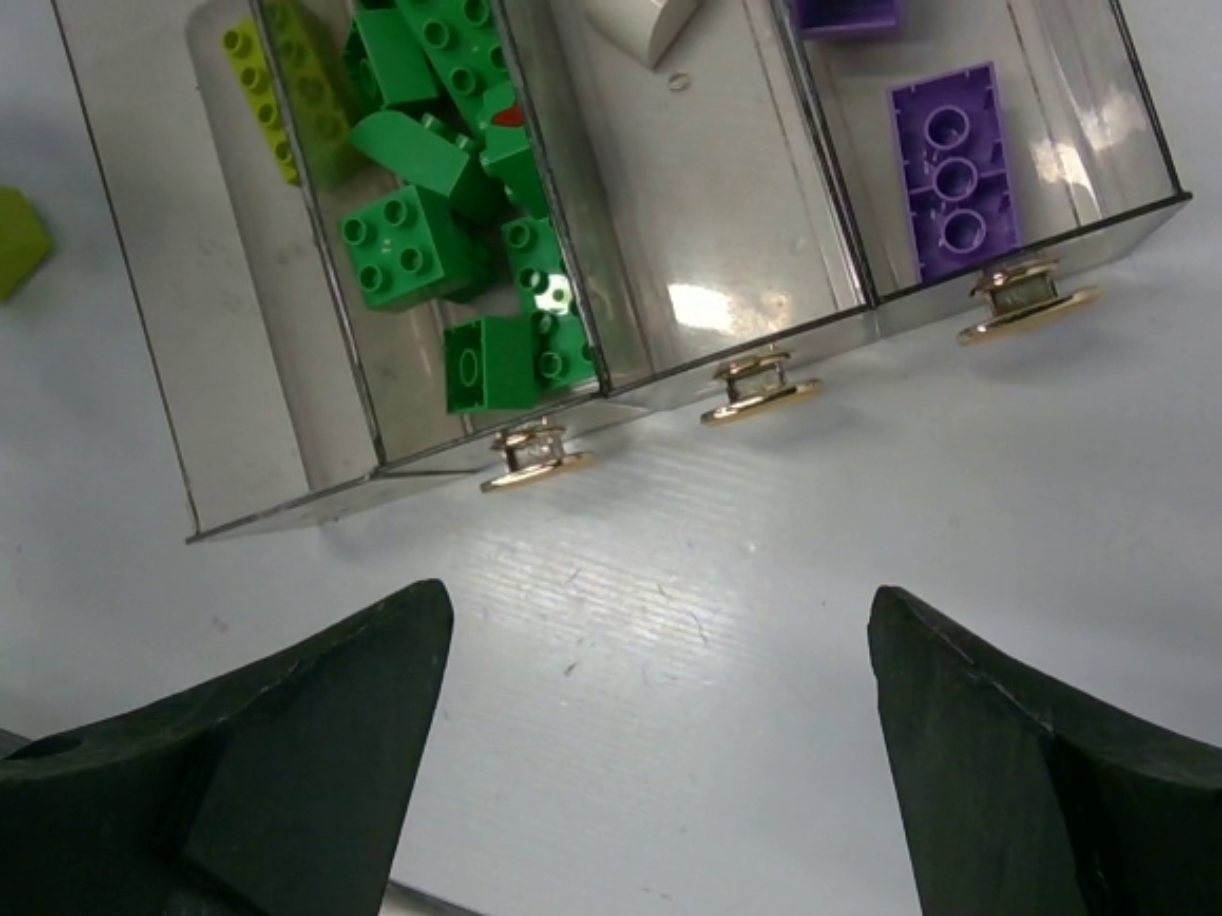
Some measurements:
[request] Please work out how wide the dark green lego seen at (412, 254) is.
[A] 5.7 cm [B] 7.9 cm [C] 4.0 cm
[reply] C
[request] Compare the yellow-green lego seen at (24, 243) with the dark green lego seen at (412, 254): which one is closer to the camera?
[A] the dark green lego [B] the yellow-green lego
[reply] A
[request] So how far away from us is the purple brick seen at (948, 121) in this picture?
[A] 25.5 cm [B] 9.1 cm [C] 15.2 cm
[reply] A
